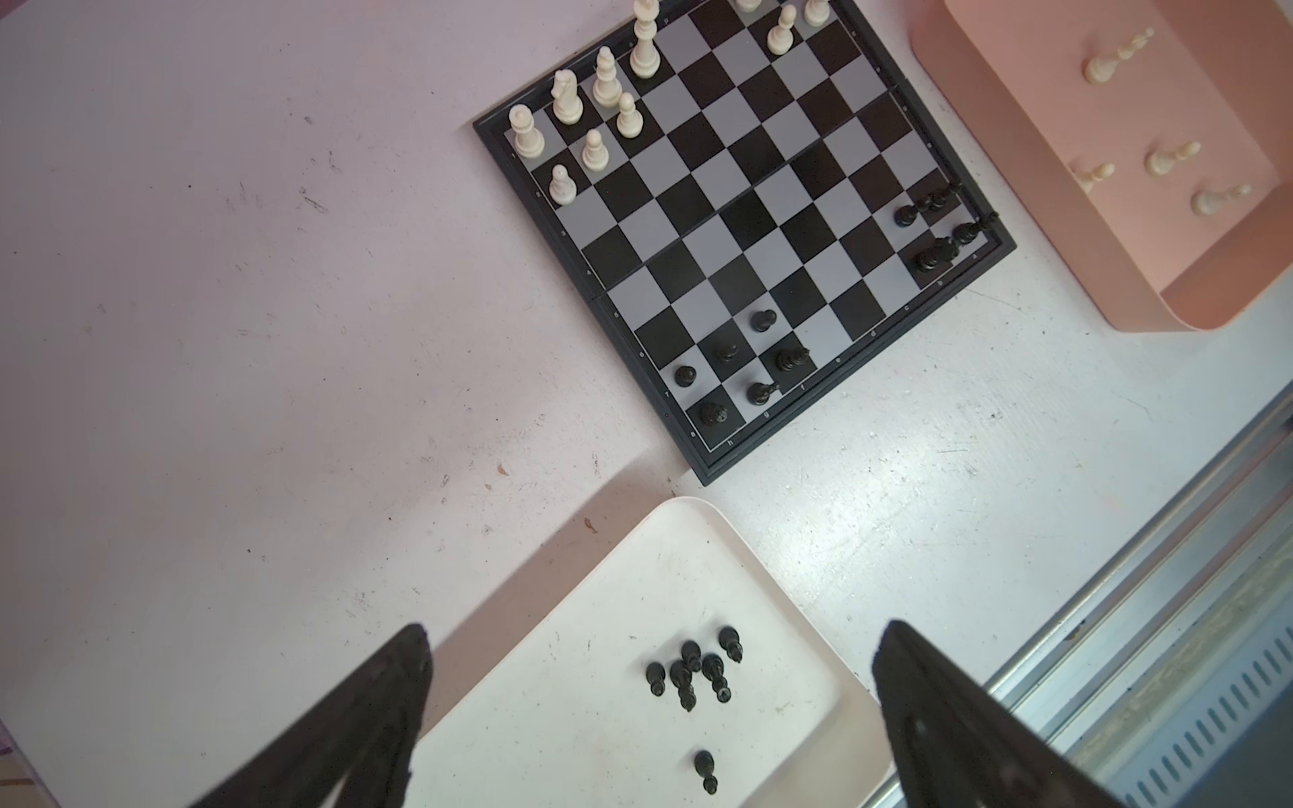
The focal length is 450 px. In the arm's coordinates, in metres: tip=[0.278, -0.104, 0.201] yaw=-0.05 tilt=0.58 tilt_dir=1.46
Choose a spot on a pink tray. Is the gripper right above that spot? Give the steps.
Pink tray: at (1169, 267)
Spot straight below the gripper: (633, 519)
Offset right in the image ≈ 0.377 m
Offset up in the image ≈ 0.159 m
Image right, in the arm's axes = (cos(yaw), sin(yaw)) = (cos(-0.05), sin(-0.05)) = (0.999, -0.050)
Image up, in the arm's axes = (-sin(yaw), cos(yaw)) = (0.050, 0.999)
Move = offset right * image right + offset up * image up = 0.377 * (0.999, -0.050) + 0.159 * (0.050, 0.999) = (0.385, 0.140) m
New position = tip + move = (0.278, -0.104) + (0.385, 0.140) = (0.663, 0.036) m
Distance to move = sqrt(0.385^2 + 0.140^2) = 0.410 m
Lined up (within 0.02 m)? 0.410 >= 0.02, so no
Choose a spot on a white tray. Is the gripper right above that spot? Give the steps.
White tray: at (563, 733)
Spot straight below the gripper: (633, 519)
Offset right in the image ≈ -0.042 m
Offset up in the image ≈ -0.119 m
Image right, in the arm's axes = (cos(yaw), sin(yaw)) = (cos(-0.05), sin(-0.05)) = (0.999, -0.050)
Image up, in the arm's axes = (-sin(yaw), cos(yaw)) = (0.050, 0.999)
Move = offset right * image right + offset up * image up = -0.042 * (0.999, -0.050) + (-0.119) * (0.050, 0.999) = (-0.048, -0.117) m
New position = tip + move = (0.278, -0.104) + (-0.048, -0.117) = (0.230, -0.221) m
Distance to move = sqrt((-0.048)^2 + (-0.117)^2) = 0.126 m
Lined up (within 0.02 m)? 0.126 >= 0.02, so no
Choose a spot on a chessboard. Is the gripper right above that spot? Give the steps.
Chessboard: at (734, 217)
Spot straight below the gripper: (633, 519)
Offset right in the image ≈ 0.062 m
Offset up in the image ≈ 0.175 m
Image right, in the arm's axes = (cos(yaw), sin(yaw)) = (cos(-0.05), sin(-0.05)) = (0.999, -0.050)
Image up, in the arm's axes = (-sin(yaw), cos(yaw)) = (0.050, 0.999)
Move = offset right * image right + offset up * image up = 0.062 * (0.999, -0.050) + 0.175 * (0.050, 0.999) = (0.071, 0.172) m
New position = tip + move = (0.278, -0.104) + (0.071, 0.172) = (0.349, 0.068) m
Distance to move = sqrt(0.071^2 + 0.172^2) = 0.186 m
Lined up (within 0.02 m)? 0.186 >= 0.02, so no
